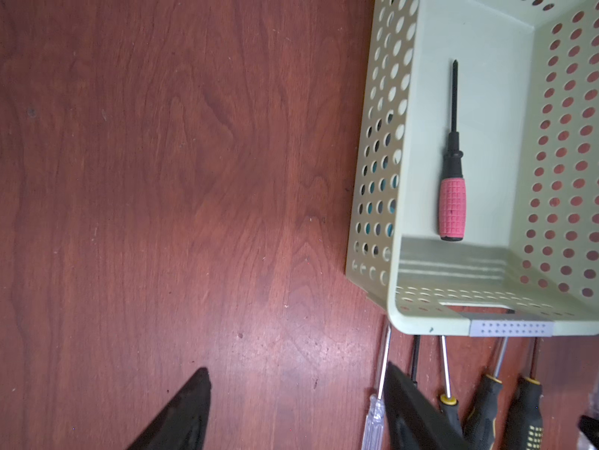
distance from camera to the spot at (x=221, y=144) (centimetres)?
20.3 cm

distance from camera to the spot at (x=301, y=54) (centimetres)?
21.5 cm

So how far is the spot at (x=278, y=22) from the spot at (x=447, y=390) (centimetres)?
36.0 cm

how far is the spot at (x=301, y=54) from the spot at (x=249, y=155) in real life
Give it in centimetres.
9.2 cm

